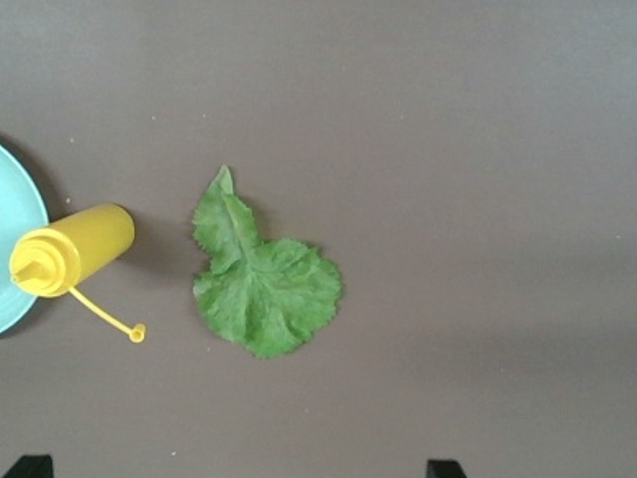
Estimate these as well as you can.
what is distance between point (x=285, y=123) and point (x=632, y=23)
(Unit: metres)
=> 0.292 metres.
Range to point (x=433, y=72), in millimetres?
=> 527 millimetres.
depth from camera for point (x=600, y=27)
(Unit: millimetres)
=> 522 millimetres.
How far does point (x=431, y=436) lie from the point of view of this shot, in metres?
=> 0.592 metres.
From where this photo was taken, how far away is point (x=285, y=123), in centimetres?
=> 53.4 centimetres.
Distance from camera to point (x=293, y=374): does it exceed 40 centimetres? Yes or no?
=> Yes.
